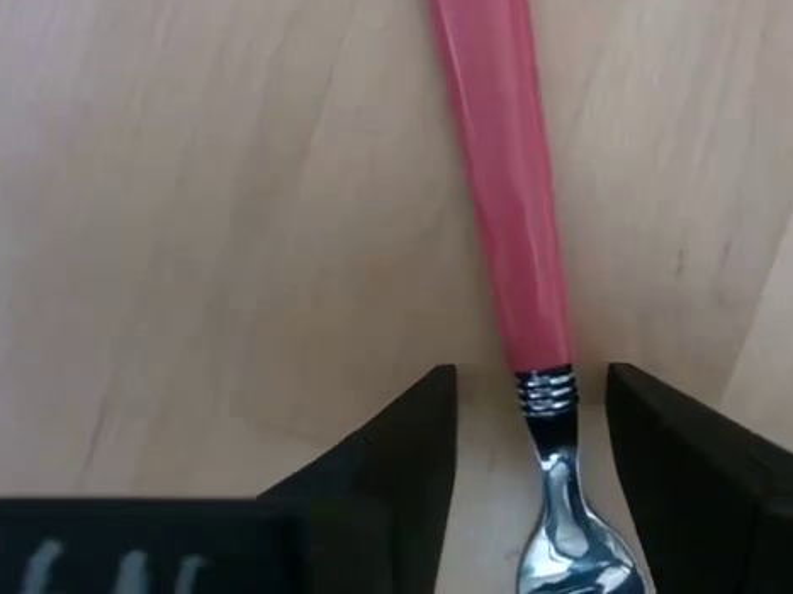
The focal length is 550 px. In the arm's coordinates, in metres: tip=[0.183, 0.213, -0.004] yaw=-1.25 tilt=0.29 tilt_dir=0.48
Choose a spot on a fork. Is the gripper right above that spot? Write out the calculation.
Fork: at (515, 238)
Going straight down, the gripper lands at: (529, 382)
Offset right in the image ≈ -0.003 m
Offset up in the image ≈ 0.028 m
Image right, in the arm's axes = (cos(yaw), sin(yaw)) = (cos(-1.25), sin(-1.25)) = (0.315, -0.949)
Image up, in the arm's axes = (-sin(yaw), cos(yaw)) = (0.949, 0.315)
Move = offset right × image right + offset up × image up = -0.003 × (0.315, -0.949) + 0.028 × (0.949, 0.315) = (0.026, 0.012) m
Target = tip + move = (0.183, 0.213) + (0.026, 0.012) = (0.209, 0.225) m
Distance to move = √(0.026² + 0.012²) = 0.029 m
Lined up (within 0.02 m)? 0.029 ≥ 0.02, so no
